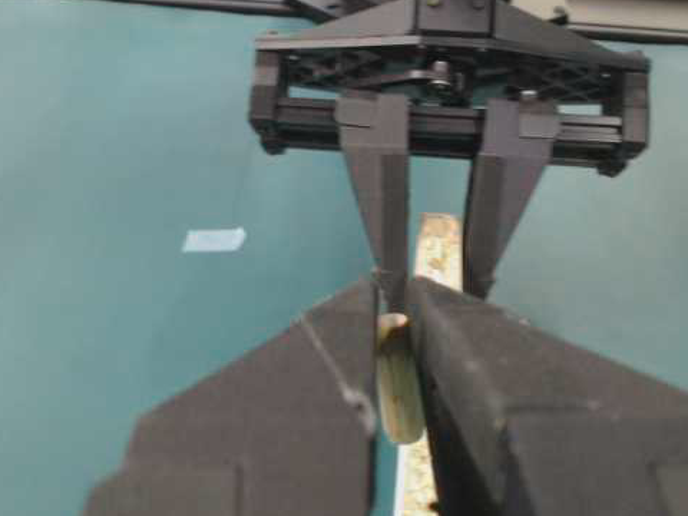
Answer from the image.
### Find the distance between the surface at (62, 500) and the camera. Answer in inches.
approximately 11.3 in

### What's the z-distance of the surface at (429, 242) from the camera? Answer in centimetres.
approximately 32.7 cm

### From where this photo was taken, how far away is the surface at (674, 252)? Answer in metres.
approximately 0.409 m

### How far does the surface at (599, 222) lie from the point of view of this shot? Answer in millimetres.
approximately 435 mm

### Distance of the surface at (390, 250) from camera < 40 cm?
yes

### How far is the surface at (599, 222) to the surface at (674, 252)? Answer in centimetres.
approximately 3.9 cm

